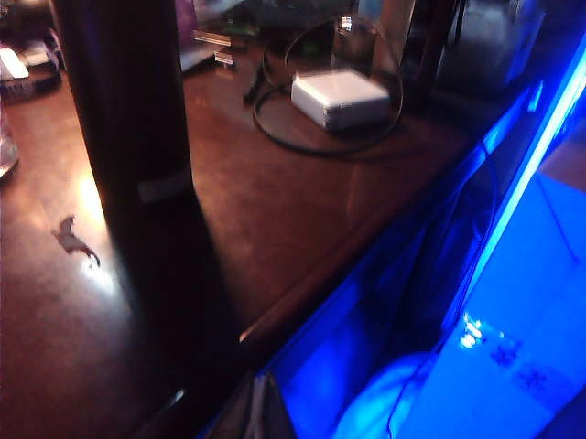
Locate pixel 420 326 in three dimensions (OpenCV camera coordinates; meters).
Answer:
(0.341, 0.303, 1.162)

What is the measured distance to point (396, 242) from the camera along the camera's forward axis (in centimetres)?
33.9

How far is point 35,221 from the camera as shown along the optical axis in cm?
27.8

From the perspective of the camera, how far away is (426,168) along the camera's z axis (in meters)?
0.38

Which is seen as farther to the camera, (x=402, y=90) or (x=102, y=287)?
(x=402, y=90)

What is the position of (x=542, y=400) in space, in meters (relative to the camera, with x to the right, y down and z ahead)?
(0.229, 0.171, 0.391)

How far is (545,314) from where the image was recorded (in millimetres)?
358

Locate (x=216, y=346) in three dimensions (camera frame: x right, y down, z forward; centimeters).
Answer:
(-4.2, 6.6, 21.4)

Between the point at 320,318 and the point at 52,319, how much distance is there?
148 millimetres

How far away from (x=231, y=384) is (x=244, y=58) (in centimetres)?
47.0

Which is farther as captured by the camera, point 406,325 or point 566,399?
point 406,325

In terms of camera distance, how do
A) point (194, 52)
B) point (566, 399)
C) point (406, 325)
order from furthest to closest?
1. point (406, 325)
2. point (194, 52)
3. point (566, 399)

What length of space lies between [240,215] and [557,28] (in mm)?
897

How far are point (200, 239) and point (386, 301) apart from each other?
69.8 cm

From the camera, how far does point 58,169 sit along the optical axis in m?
0.33

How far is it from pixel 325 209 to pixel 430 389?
1.028 feet

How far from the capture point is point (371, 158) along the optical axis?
38.1cm

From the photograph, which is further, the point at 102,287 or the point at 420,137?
the point at 420,137

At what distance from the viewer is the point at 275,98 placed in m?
0.47

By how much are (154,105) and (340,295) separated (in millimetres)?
167

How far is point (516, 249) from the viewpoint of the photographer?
35.1cm

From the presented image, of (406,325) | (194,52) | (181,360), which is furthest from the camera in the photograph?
(406,325)

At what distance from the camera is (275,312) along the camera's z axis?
0.23 m
